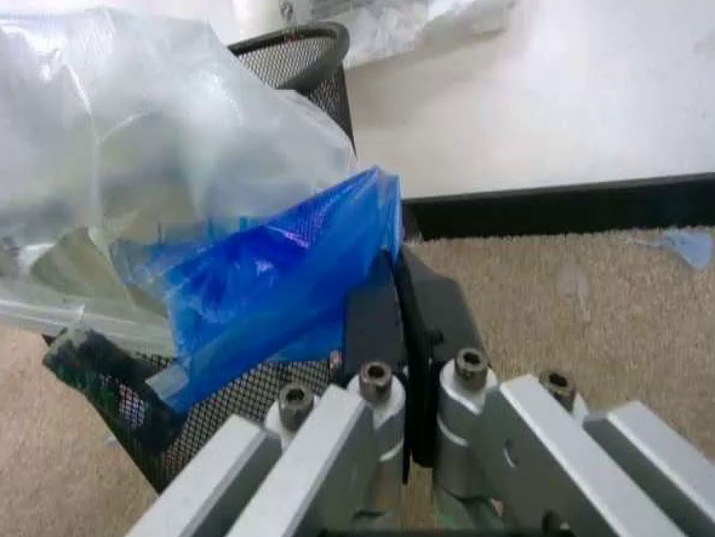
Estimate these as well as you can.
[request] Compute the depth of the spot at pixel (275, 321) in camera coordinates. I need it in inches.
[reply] About 4.5 inches.
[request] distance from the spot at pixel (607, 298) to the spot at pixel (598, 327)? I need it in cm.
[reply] 3.7 centimeters or so.
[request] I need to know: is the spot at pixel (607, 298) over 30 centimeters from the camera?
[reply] yes
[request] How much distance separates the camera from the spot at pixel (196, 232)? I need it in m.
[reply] It's roughly 0.127 meters from the lens.
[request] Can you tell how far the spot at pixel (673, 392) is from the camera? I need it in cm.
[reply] It's about 33.1 centimeters away.
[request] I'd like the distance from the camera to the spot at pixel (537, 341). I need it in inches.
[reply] It's about 15.6 inches away.
